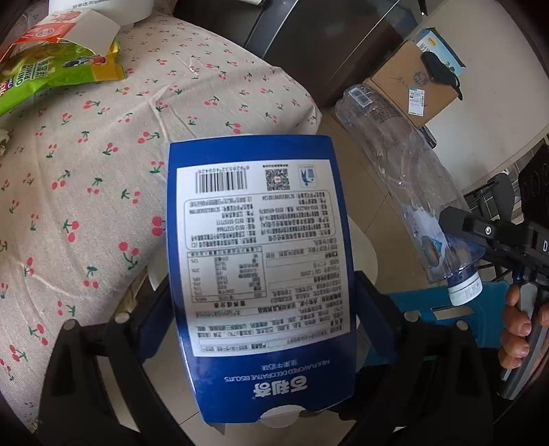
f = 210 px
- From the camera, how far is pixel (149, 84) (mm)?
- Roughly 159 mm.
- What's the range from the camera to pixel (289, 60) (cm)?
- Roughly 42.6 cm.
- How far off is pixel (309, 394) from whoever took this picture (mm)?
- Roughly 78 mm.
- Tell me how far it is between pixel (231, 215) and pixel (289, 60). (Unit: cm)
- Roughly 52.1 cm.
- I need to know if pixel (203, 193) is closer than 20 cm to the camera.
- Yes.
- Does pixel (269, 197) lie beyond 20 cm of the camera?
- No.
